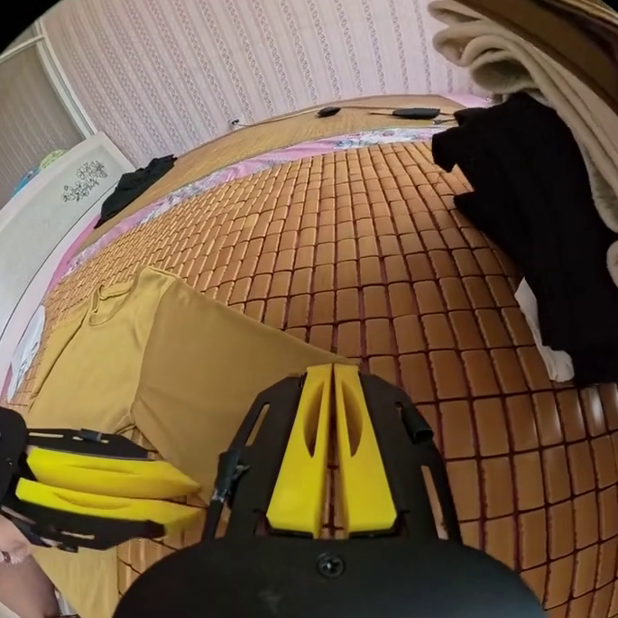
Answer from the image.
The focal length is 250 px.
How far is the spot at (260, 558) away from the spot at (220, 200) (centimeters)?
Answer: 62.3 cm
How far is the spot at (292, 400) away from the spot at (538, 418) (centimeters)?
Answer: 18.0 cm
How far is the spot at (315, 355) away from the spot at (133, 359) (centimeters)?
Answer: 26.6 cm
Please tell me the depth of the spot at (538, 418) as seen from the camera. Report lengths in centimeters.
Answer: The camera is 12.2 cm from the spot at (538, 418).
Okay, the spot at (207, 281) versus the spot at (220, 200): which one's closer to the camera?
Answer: Should be the spot at (207, 281).
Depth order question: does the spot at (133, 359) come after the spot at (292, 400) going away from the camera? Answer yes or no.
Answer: yes
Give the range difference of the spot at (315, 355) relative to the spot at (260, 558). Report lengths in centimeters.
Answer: Looks like 17.6 cm.
